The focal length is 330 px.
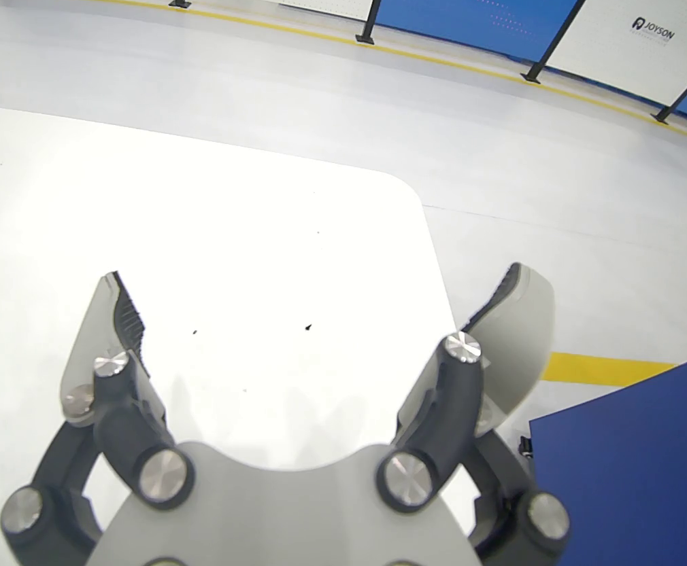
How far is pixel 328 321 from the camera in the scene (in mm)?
288

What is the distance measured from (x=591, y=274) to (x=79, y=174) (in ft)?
5.864

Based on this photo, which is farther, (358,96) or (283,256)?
(358,96)

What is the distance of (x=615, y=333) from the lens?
4.428 ft

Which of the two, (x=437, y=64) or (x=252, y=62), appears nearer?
(x=252, y=62)

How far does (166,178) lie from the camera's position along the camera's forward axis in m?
0.327

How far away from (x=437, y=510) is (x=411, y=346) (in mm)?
239

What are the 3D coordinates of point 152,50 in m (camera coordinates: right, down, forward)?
(-1.113, -1.356, 1.622)

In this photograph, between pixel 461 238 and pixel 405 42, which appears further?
pixel 405 42

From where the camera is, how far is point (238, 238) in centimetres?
31.0

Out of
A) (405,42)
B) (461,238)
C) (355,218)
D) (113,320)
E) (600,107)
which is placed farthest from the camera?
(600,107)

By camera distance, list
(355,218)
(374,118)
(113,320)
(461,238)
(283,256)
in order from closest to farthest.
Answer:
(113,320)
(283,256)
(355,218)
(461,238)
(374,118)

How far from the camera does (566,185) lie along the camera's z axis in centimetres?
187.0

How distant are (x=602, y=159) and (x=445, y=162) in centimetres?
129.7

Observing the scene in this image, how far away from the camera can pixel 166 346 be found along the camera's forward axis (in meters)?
0.235

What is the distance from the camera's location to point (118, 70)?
4.729ft

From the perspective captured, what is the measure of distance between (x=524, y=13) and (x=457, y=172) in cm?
179.1

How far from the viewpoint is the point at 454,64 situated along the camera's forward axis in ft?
8.316

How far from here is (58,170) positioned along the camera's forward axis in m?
0.293

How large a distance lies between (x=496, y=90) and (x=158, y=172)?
280.4 centimetres

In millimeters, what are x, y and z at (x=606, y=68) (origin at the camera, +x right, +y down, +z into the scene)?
(2244, -1802, 2756)

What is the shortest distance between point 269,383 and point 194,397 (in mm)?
54

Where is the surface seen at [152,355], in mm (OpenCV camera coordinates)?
(-143, 55, 229)
